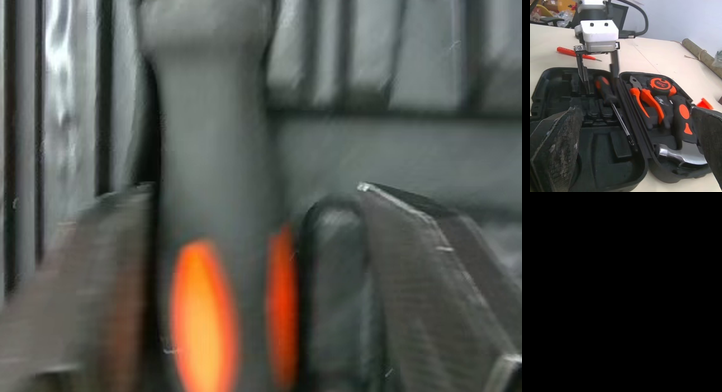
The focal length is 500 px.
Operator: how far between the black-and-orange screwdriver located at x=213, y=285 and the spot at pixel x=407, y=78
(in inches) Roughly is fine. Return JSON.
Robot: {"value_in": 2}
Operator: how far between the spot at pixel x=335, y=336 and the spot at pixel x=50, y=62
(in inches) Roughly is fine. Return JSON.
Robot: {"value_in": 3}
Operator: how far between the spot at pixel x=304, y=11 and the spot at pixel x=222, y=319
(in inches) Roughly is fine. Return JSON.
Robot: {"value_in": 2}
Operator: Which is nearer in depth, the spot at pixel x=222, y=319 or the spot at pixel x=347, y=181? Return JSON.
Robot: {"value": "spot at pixel x=222, y=319"}
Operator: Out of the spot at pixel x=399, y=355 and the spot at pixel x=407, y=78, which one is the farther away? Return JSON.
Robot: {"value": "spot at pixel x=407, y=78"}
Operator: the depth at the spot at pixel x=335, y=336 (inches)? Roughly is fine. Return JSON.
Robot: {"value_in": 4}
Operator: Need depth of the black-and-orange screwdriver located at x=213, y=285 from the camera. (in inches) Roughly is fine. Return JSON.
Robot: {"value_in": 3}
